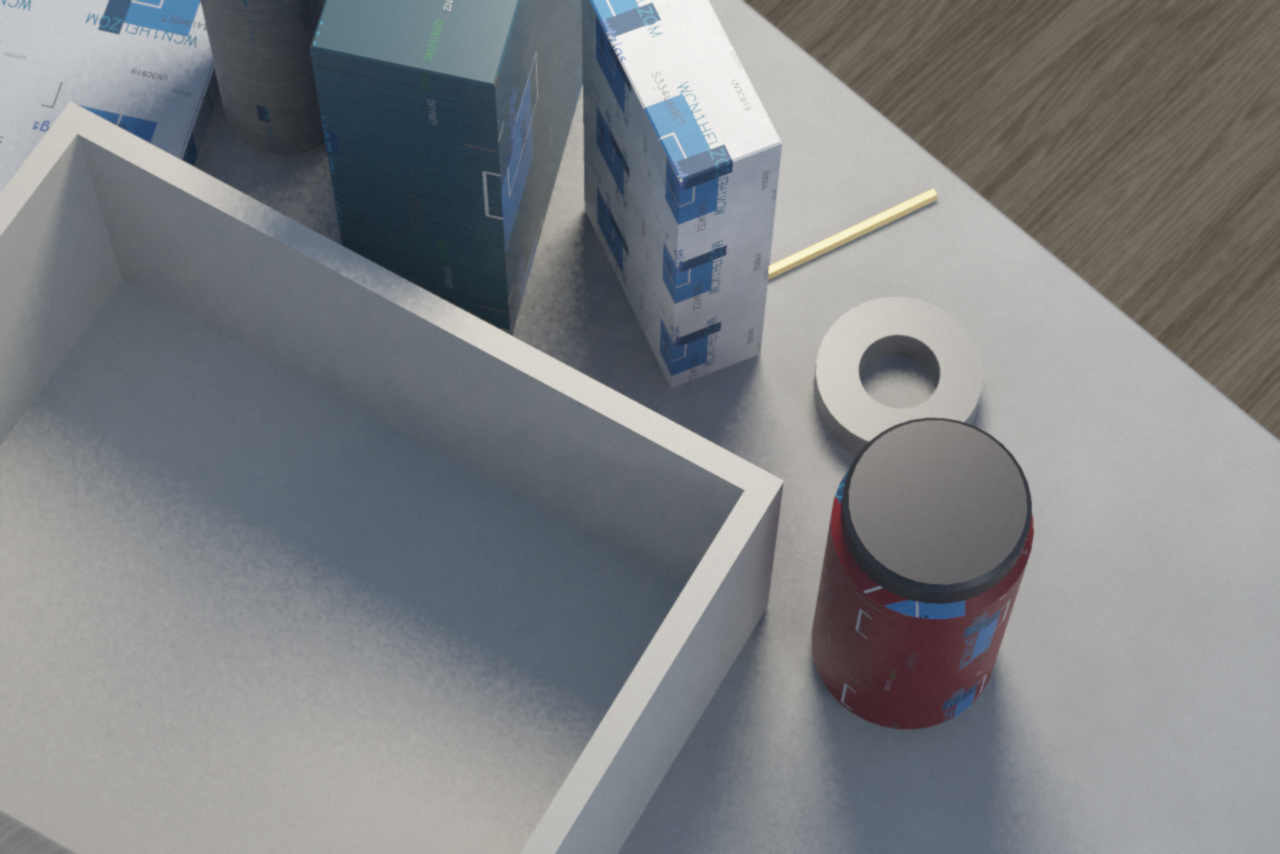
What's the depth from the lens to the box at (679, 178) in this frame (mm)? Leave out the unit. 1099
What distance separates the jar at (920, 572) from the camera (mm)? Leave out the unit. 1069
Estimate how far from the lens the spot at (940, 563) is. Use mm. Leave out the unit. 1071
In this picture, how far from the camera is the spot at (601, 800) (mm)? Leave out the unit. 1083
